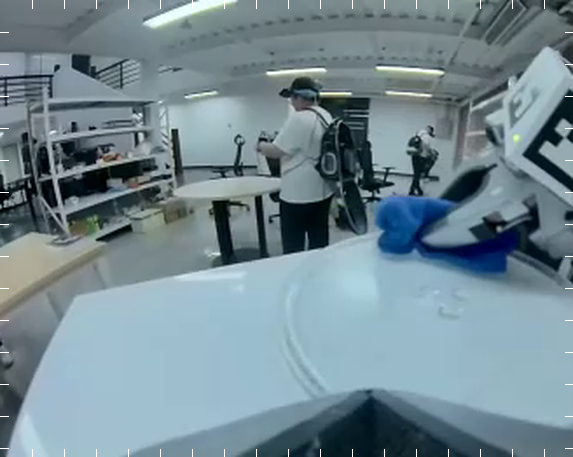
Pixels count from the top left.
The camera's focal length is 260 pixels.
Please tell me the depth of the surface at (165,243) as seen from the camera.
3.3 metres.
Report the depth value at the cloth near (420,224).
0.2 metres.
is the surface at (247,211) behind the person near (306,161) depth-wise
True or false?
True.
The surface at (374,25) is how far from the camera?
3.0 metres.
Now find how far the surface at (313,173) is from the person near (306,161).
0.1 metres.
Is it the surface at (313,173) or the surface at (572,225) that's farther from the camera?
The surface at (313,173).
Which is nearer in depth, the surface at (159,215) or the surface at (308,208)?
The surface at (308,208).
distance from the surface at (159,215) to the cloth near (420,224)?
4.3 metres.
